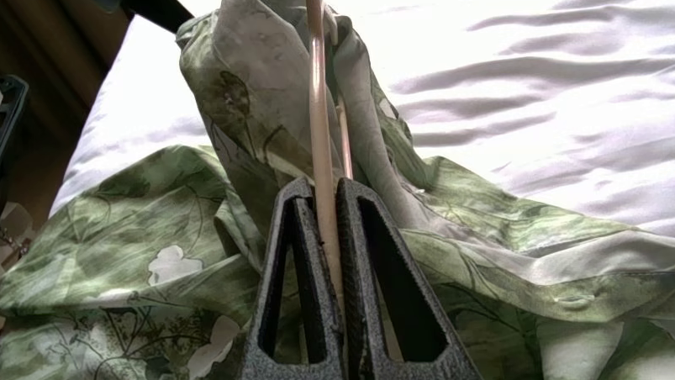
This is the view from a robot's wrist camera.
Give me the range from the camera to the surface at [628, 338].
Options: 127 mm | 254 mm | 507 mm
254 mm
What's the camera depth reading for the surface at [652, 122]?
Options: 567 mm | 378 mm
378 mm
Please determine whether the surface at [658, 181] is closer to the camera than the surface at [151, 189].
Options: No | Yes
Yes
